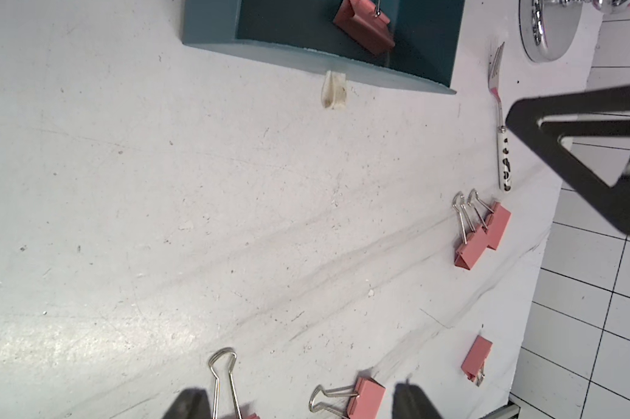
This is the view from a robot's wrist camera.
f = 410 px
[request] Exercise: find the lateral displacement from the fingertips to the clip at <365, 395>.
[reply] Right: 0.072 m.
[request] Determine the axial distance between the fingertips and the clip at <365, 395>.
[reply] Approximately 0.194 m.
